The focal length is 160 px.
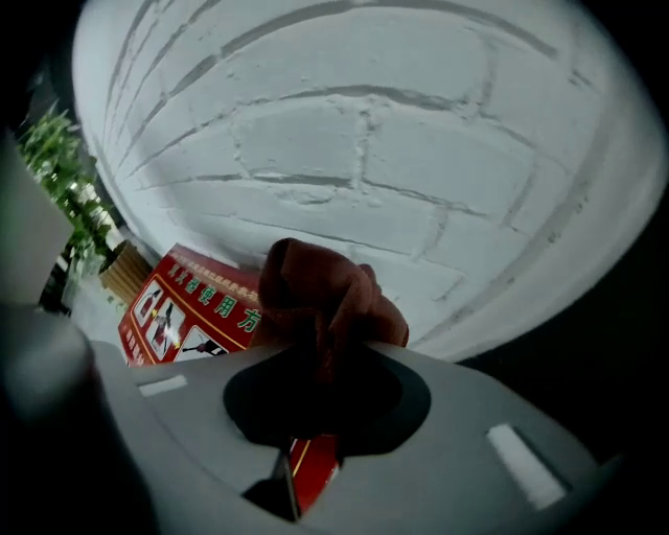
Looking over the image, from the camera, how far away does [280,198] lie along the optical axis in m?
0.141

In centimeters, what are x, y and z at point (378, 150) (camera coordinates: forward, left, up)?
(8.5, -2.8, 7.1)

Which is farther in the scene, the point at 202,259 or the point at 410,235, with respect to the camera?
the point at 202,259

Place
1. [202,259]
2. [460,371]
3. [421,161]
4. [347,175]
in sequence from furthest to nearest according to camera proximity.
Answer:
[202,259], [347,175], [421,161], [460,371]

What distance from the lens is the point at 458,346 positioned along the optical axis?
0.695 feet

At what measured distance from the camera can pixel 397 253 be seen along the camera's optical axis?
143 millimetres

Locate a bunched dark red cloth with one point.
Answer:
(325, 294)

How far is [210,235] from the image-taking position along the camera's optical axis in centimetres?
25.9

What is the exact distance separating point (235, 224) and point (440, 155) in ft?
0.793

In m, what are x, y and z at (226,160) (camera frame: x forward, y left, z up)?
(0.125, 0.110, 0.105)

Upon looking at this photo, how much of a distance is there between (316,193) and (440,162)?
0.095 metres

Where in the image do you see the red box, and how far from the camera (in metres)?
[194,303], 0.134 metres

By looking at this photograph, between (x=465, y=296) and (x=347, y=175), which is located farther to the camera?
(x=465, y=296)

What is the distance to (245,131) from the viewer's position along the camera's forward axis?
97 mm

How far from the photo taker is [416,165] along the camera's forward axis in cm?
8.3

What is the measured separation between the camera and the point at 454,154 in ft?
0.225

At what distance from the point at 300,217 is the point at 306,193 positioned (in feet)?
0.097

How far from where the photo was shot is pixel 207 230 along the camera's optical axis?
0.250m

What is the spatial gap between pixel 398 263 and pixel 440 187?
0.272ft
